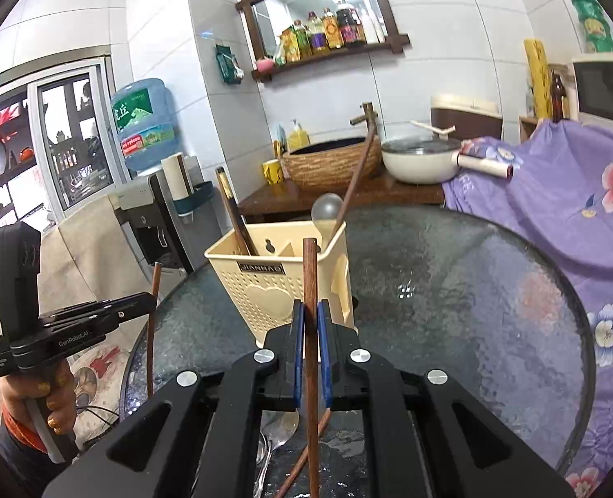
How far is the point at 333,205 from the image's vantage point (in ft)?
0.82

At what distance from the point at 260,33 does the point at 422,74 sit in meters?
0.83

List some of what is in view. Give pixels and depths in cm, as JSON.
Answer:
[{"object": "metal spoon", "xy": [279, 427], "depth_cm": 21.8}]

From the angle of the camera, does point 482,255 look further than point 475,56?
No

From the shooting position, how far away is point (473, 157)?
574mm

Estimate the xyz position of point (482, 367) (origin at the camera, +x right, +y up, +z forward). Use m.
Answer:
(0.197, -0.135, 0.207)

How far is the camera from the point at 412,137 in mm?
790

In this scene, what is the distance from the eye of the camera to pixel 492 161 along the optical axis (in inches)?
20.53

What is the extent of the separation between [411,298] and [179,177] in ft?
2.79

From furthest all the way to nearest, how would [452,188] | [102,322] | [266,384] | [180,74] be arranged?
1. [180,74]
2. [452,188]
3. [102,322]
4. [266,384]

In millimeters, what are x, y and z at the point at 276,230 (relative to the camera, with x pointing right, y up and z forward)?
(-34, 22, 288)

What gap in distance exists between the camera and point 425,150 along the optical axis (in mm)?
641

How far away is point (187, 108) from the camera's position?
2.857ft

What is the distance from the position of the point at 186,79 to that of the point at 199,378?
1.15 meters

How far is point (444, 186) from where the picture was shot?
0.68 metres

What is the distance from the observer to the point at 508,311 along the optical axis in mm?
254

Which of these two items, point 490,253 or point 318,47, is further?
point 318,47

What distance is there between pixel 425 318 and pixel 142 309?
32.7 centimetres
